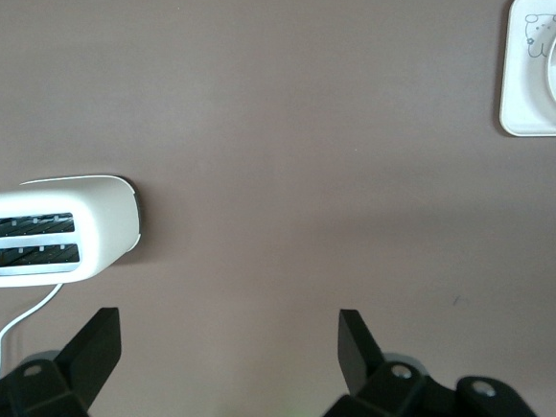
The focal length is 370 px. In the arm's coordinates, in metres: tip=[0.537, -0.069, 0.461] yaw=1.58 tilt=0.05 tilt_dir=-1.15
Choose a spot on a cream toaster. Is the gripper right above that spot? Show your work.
Cream toaster: at (43, 229)
Spot straight below the gripper: (260, 197)
Gap right in the picture ≈ -0.292 m
Gap up in the picture ≈ -0.022 m
Picture right, in the arm's axes = (cos(yaw), sin(yaw)) = (cos(1.58), sin(1.58)) = (-0.009, 1.000)
Picture up, in the arm's axes = (-sin(yaw), cos(yaw)) = (-1.000, -0.009)
Move = gap right × picture right + gap up × picture up = -0.292 × (-0.009, 1.000) + (-0.022) × (-1.000, -0.009) = (0.025, -0.292) m
Target = tip + move = (0.537, -0.069) + (0.025, -0.292) = (0.562, -0.361) m
Length of the move = √(0.025² + (-0.292)²) = 0.293 m
Lined up (within 0.02 m)? 0.293 ≥ 0.02, so no
